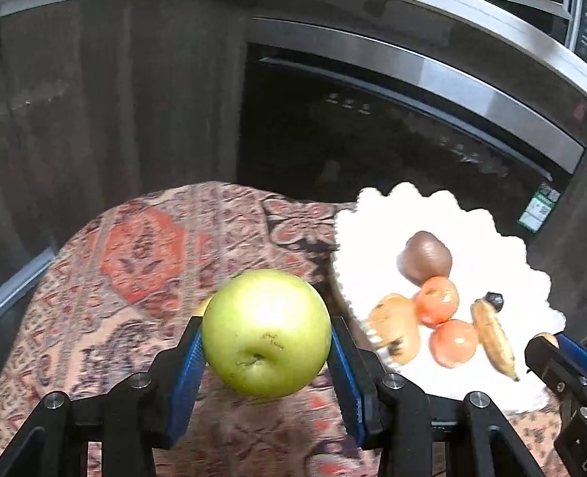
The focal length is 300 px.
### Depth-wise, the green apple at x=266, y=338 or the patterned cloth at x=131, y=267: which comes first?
the green apple

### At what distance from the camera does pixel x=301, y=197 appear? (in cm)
59.8 cm

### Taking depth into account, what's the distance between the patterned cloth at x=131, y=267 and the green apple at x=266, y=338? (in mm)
237 mm

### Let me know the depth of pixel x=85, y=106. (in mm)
284 mm

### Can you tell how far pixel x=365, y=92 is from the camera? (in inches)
16.7 in

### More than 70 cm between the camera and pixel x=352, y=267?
nope

